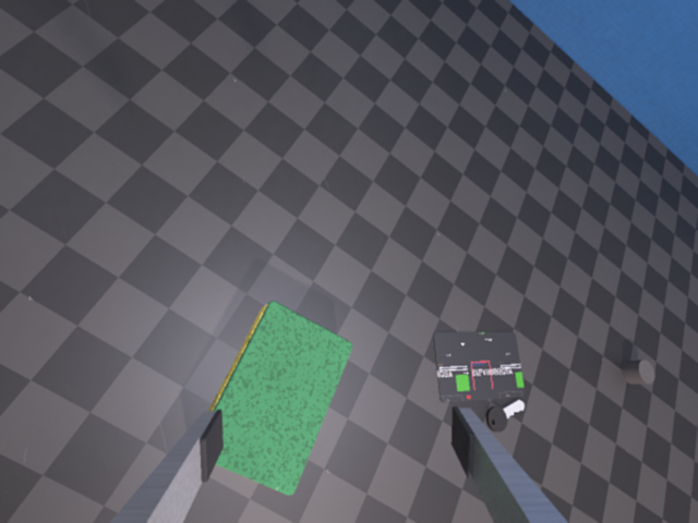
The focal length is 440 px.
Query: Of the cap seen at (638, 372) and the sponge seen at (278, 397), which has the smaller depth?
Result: sponge
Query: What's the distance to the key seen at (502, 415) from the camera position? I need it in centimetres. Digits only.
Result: 35.0
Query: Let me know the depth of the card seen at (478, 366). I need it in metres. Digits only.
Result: 0.357
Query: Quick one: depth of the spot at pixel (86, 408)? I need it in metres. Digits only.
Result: 0.243
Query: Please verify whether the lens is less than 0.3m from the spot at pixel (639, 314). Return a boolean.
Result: False
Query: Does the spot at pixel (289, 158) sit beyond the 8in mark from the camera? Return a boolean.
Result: True
